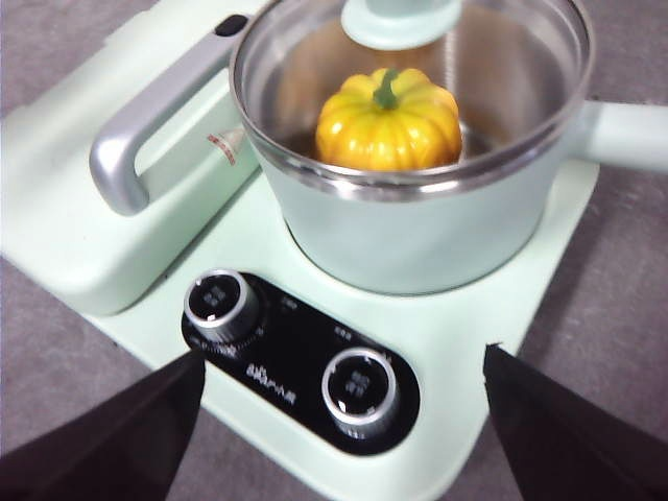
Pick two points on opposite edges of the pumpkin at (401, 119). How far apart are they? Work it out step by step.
True size ≈ 7.3 cm
Edge pixels: (318, 119), (458, 119)
Apparent size = 458 − 318 = 140 px
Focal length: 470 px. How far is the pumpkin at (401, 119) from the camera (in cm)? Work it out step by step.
Distance = focal length × true size / apparent size = 470 × 7.3 / 140 = 24.5 cm
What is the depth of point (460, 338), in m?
0.23
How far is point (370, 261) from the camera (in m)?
0.22
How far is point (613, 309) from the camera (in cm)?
27.9
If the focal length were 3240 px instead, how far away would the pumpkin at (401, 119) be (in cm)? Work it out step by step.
Distance = focal length × true size / apparent size = 3240 × 7.3 / 140 = 168.9 cm
